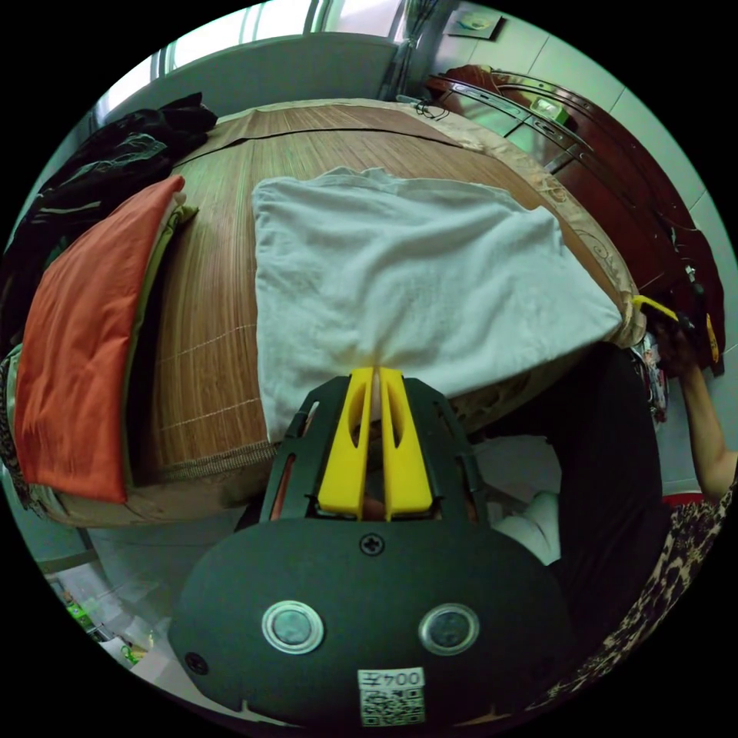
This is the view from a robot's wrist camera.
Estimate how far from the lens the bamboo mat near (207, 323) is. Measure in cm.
20.2
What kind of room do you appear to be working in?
A bedroom
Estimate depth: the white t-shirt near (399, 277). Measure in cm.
24.6
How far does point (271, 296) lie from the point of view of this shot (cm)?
20.0
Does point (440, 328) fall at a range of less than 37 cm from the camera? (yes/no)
yes
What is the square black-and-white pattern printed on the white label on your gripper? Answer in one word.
QR-code
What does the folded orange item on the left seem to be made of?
It seems to be made of fabric.
